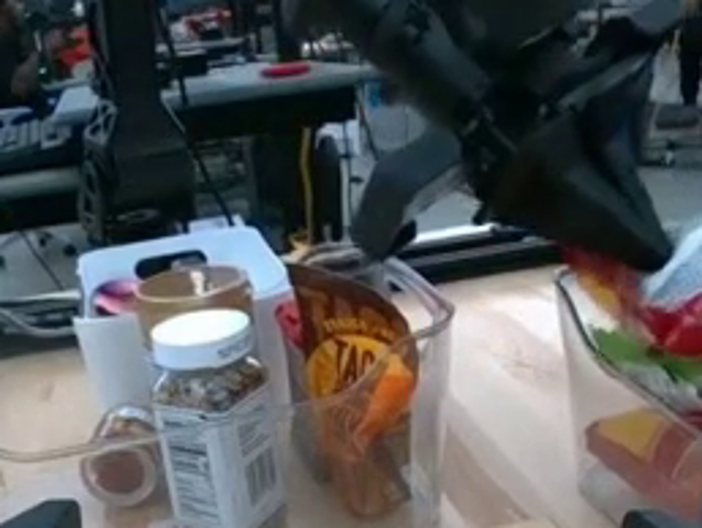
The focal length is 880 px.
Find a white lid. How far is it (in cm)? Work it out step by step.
Position in the image: (202, 338)
Edges: (153, 338), (251, 338)
Size in the image = 251 - 153 = 98 px
Actual size ≈ 4.3 cm
Distance from the camera = focal length · actual size / size in the image = 880 · 4.3 / 98 = 38.6 cm
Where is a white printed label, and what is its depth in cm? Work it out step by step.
Position in the image: (227, 485)
Edges: (169, 478), (276, 459)
Size in the image = √((276 - 169)² + (478 - 459)²) = 109 px
Actual size ≈ 4.9 cm
Distance from the camera = focal length · actual size / size in the image = 880 · 4.9 / 109 = 39.6 cm
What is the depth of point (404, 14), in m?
0.37
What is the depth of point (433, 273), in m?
0.78
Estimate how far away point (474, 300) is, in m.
0.72
